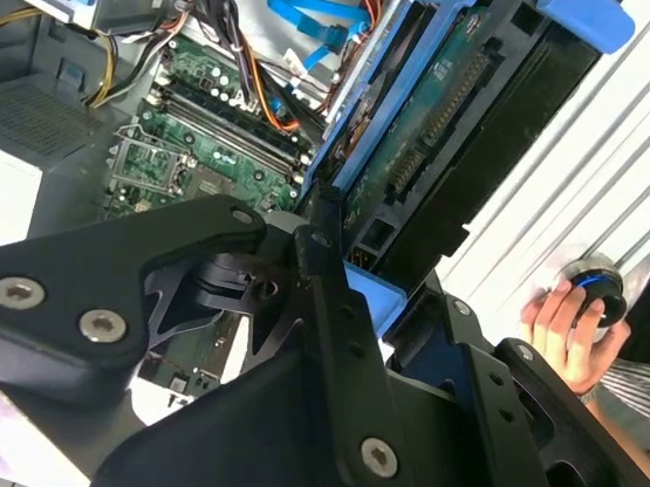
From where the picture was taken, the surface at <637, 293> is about 28.2 inches away.
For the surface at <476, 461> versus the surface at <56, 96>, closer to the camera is the surface at <476, 461>.
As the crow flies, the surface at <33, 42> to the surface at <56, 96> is 2.3 inches.
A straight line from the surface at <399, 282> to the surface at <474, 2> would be 3.1 inches long.
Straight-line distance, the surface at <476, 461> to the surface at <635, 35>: 18.4 inches.
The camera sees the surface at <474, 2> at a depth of 4.9 inches.
